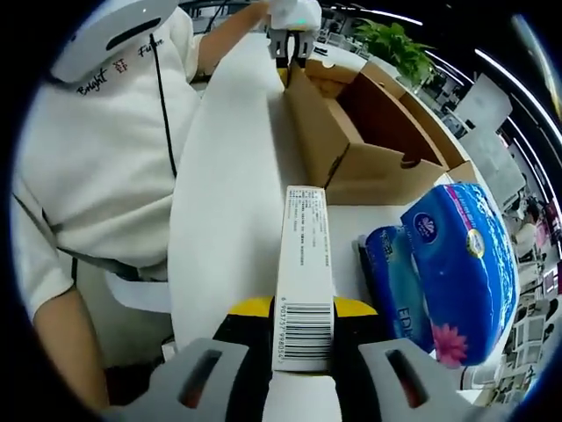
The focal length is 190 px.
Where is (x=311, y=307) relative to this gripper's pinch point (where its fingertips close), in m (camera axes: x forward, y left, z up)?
(-0.044, 0.004, 0.009)

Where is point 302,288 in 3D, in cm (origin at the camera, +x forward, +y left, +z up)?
(9.0, -0.3, -3.8)

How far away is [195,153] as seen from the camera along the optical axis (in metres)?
0.21

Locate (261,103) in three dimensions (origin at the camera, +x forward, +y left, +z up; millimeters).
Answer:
(294, 65, 205)

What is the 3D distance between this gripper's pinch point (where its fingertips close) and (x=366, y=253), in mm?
85

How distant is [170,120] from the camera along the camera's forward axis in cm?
18.2

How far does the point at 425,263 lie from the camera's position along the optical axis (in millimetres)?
110

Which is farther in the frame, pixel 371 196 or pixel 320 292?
pixel 371 196

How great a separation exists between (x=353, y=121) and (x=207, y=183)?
0.30 m

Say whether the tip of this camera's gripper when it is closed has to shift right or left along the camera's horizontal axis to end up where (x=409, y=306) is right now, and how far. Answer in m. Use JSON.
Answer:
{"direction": "right", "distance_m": 0.085}

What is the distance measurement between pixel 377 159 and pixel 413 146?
0.14m

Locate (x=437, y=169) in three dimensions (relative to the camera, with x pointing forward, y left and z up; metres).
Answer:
(0.174, -0.174, 0.055)

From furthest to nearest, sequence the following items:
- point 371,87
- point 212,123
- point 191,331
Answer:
1. point 371,87
2. point 212,123
3. point 191,331

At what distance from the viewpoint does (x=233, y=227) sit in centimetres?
17.4

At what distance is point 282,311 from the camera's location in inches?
3.21

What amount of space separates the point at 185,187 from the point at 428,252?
24.0cm

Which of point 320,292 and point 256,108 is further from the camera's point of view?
point 256,108

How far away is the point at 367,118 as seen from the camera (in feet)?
0.99

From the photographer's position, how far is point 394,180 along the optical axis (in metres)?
0.18

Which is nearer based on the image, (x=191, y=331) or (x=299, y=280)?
(x=299, y=280)

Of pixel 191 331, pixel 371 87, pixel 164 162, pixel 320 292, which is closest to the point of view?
pixel 320 292

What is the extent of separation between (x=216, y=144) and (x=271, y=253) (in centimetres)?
16.3

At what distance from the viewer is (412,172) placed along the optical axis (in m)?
0.17

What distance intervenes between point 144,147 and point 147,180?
1.63 inches

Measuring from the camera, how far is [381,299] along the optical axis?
0.15 m

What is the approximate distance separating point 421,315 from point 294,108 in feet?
1.06

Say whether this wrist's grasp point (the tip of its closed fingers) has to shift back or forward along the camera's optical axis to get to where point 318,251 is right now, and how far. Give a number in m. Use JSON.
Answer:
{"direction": "back", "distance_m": 0.024}
